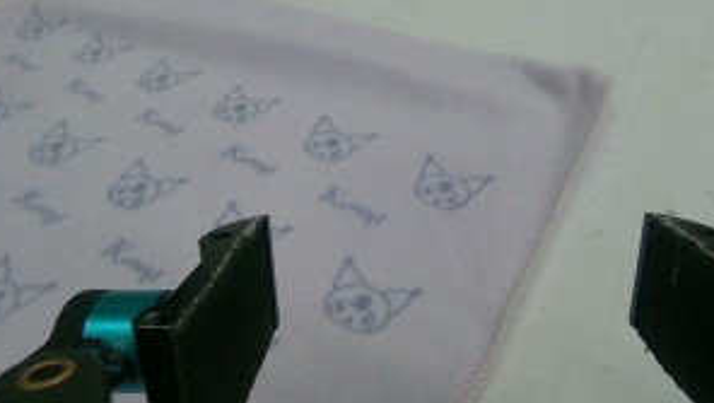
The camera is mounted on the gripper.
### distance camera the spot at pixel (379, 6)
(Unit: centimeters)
Looks like 31.4 cm.

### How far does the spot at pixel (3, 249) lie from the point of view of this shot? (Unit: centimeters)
20.4 cm, roughly.

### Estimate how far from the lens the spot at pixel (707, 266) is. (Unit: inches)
Depth: 3.0 in.

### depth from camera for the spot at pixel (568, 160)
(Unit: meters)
It's about 0.208 m away.

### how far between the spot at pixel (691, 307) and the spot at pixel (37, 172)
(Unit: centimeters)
24.5 cm

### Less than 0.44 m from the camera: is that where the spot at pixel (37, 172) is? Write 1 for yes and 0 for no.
1

